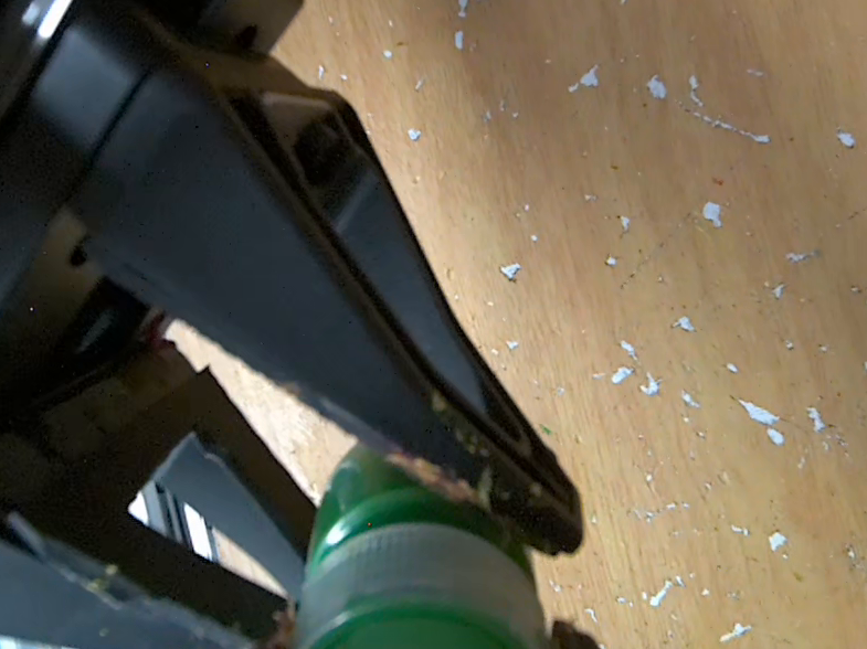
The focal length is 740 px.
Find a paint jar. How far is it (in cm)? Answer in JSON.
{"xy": [423, 644], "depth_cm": 8.3}
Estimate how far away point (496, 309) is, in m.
0.298
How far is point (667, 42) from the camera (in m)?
0.282
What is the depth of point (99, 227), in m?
0.084
